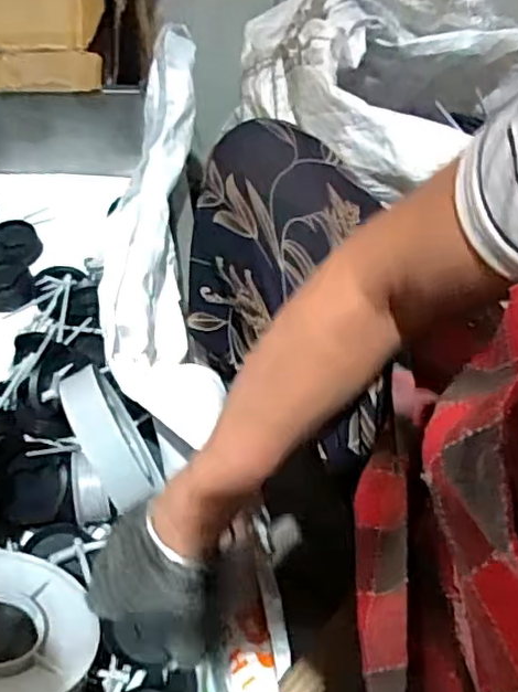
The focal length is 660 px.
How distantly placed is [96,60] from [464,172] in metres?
0.82

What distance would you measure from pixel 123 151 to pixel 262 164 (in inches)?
24.35

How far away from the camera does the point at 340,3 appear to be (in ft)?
2.42

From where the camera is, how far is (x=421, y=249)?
35.3cm

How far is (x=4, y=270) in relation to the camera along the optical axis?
863 mm

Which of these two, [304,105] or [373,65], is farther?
[373,65]

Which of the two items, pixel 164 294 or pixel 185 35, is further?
pixel 185 35

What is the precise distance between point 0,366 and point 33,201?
1.037ft

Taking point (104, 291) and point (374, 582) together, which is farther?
point (104, 291)

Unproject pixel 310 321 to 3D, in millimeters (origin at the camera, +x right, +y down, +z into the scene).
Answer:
(29, -15, 381)

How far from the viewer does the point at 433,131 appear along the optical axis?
1.862 ft

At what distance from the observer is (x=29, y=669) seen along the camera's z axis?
471 mm

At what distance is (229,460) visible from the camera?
1.350 ft

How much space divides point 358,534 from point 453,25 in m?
0.76

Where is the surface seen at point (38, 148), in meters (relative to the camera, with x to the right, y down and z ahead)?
(-0.352, -0.316, 1.011)

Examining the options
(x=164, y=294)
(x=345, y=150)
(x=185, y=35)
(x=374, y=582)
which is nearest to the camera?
(x=374, y=582)

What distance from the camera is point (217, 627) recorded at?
470 millimetres

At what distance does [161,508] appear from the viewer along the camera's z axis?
44.1cm

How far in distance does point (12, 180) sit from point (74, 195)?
3.98 inches

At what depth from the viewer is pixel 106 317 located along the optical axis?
0.62m

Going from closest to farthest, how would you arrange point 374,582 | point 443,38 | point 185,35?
point 374,582 < point 443,38 < point 185,35

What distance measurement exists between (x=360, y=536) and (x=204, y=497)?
0.353 feet

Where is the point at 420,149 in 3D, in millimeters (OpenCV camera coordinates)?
(136, -169, 560)
